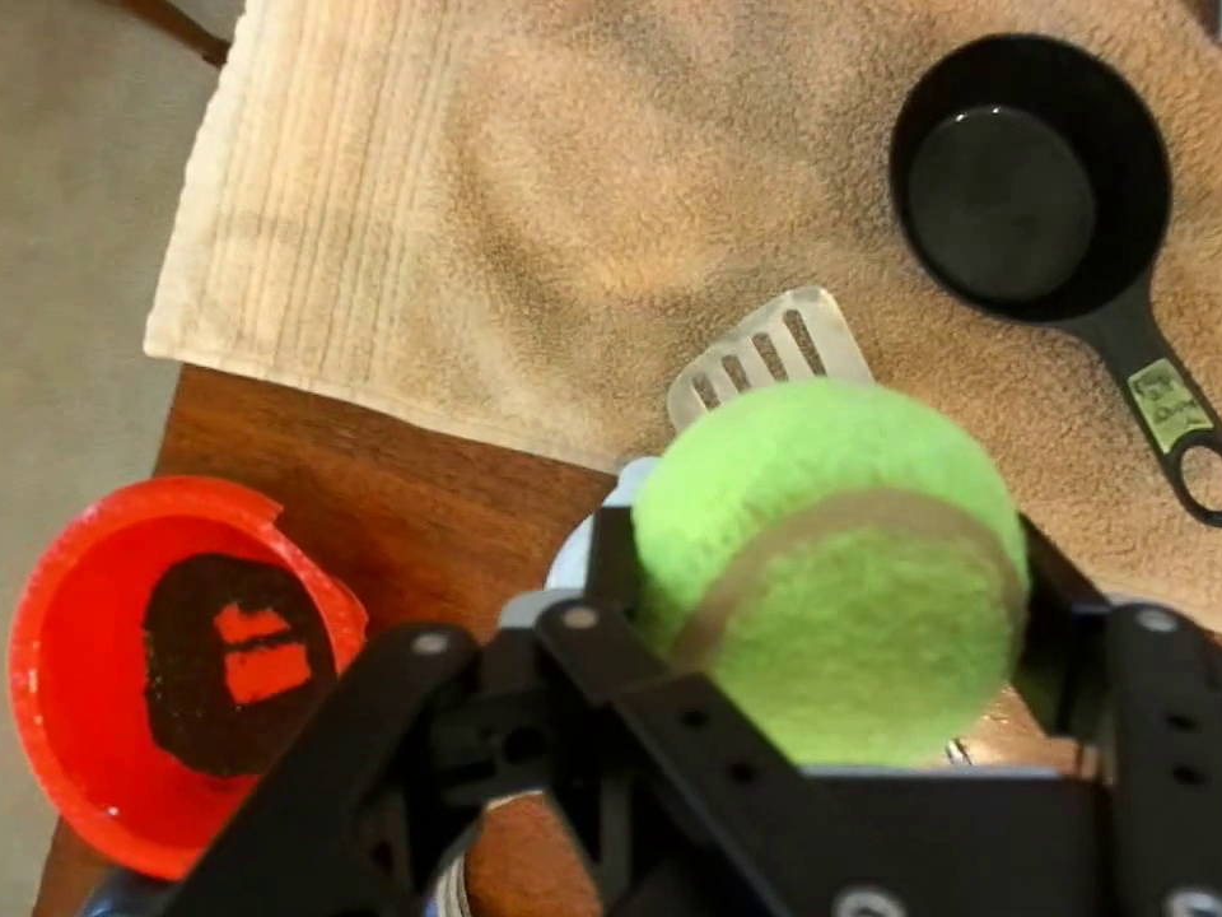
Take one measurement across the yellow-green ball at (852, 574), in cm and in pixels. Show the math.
Physical size: about 6.2 cm
Endpoints: (678, 437), (998, 689)
Size in pixels = sqrt((998 - 678)^2 + (689 - 437)^2) = 407 px
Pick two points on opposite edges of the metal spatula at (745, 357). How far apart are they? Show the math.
Physical size: about 5.9 cm
Endpoints: (678, 374), (849, 331)
Size in pixels = sqrt((849 - 678)^2 + (374 - 331)^2) = 176 px
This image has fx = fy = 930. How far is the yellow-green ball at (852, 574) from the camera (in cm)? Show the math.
Depth = focal length * physical size / size in pixels = 930 * 6.2 / 407 = 14.2 cm
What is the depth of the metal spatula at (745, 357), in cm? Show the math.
Depth = focal length * physical size / size in pixels = 930 * 5.9 / 176 = 31.2 cm
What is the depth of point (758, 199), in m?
0.343
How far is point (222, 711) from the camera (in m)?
0.389
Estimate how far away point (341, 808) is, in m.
0.088
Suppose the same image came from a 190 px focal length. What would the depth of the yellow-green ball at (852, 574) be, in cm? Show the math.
Depth = focal length * physical size / size in pixels = 190 * 6.2 / 407 = 2.9 cm
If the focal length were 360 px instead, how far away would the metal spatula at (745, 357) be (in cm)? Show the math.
Depth = focal length * physical size / size in pixels = 360 * 5.9 / 176 = 12.1 cm
